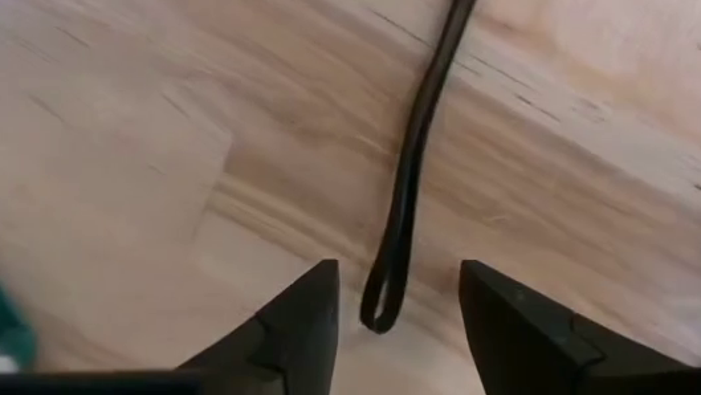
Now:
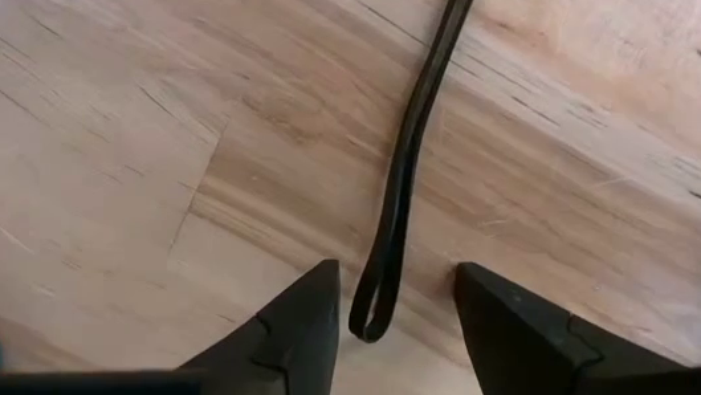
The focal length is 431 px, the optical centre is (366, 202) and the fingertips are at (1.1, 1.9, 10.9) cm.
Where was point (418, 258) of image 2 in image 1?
[426, 252]
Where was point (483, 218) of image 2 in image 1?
[488, 213]
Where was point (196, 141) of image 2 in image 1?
[212, 141]
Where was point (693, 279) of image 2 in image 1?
[699, 272]
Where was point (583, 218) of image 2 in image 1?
[588, 212]
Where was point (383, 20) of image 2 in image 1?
[389, 23]
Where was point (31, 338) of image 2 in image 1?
[61, 327]
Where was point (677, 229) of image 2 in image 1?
[682, 223]
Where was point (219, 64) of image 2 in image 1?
[233, 68]
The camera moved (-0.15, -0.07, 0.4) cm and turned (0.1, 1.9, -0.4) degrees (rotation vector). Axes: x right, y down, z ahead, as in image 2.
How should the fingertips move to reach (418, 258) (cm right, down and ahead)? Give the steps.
Same point in image 1: (426, 252)
Lens distortion: small
Corrected for the turn = (426, 252) rotated by (-0.1, -1.9, 0.4) degrees = (411, 253)
Disparity in x = 411 − 418 = -7 px, too small to triangulate
Estimated depth ≈ 10.9 cm
Right of the camera = (x − centre x) × depth / focal length = (418 − 366) × 10.9 / 431 = 1.3 cm
Down from the camera = (y − centre y) × depth / focal length = (258 − 202) × 10.9 / 431 = 1.4 cm
Offset = (right, down, depth) − fingertips = (1.3, 1.4, 10.9) − (1.1, 1.9, 10.9) = (0.2, -0.5, 0.0) cm
Between the fingers? yes
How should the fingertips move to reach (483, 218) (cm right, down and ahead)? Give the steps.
Same point in image 1: (488, 213)
Lens distortion: small
Corrected for the turn = (488, 213) rotated by (-0.1, -1.9, 0.4) degrees = (473, 214)
Disparity in x = 473 − 483 = -10 px
Pixels from centre = 473 − 366 = 107 px
Depth = (focal length × move right − pixels from centre × move ahead) / disparity = (431 × (-0.15) − 107 × 0.4) / (-10) = (-64.65 − 42.8) / (-10) = -107.45 / (-10) = 10.7 cm
Right of the camera = (x − centre x) × depth / focal length = (483 − 366) × 10.7 / 431 = 2.9 cm
Down from the camera = (y − centre y) × depth / focal length = (218 − 202) × 10.7 / 431 = 0.4 cm
Offset = (right, down, depth) − fingertips = (2.9, 0.4, 10.7) − (1.1, 1.9, 10.9) = (1.8, -1.5, -0.2) cm
Between the fingers? maybe
